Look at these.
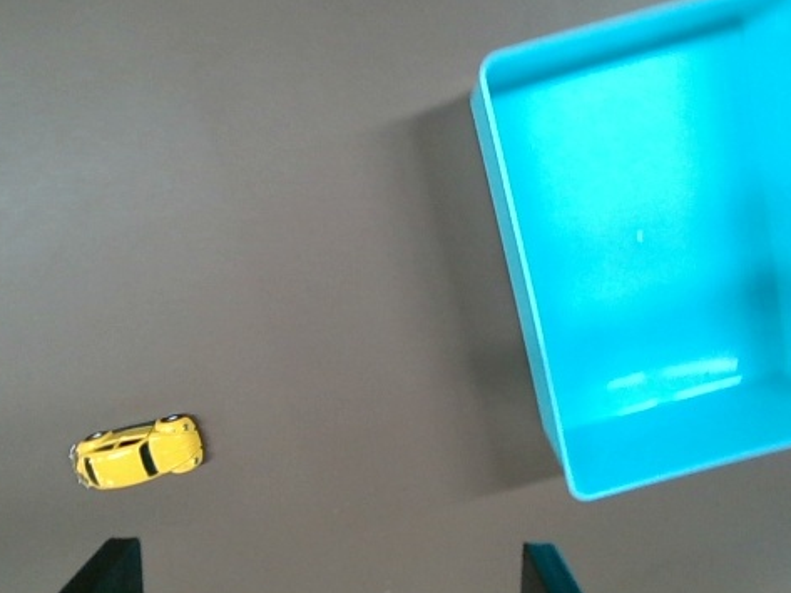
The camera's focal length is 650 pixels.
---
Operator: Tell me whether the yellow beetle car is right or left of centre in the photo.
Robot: Left.
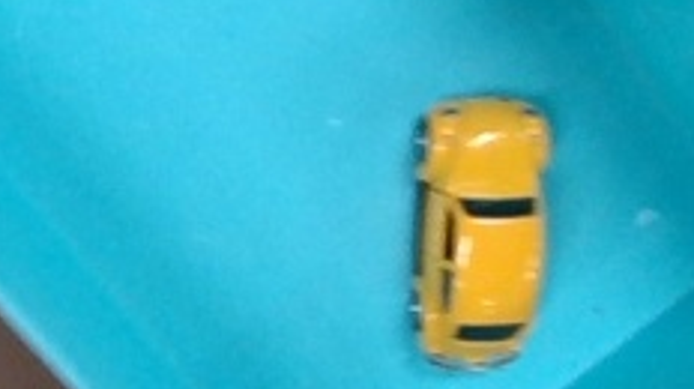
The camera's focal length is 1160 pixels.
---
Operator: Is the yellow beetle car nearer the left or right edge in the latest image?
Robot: Right.
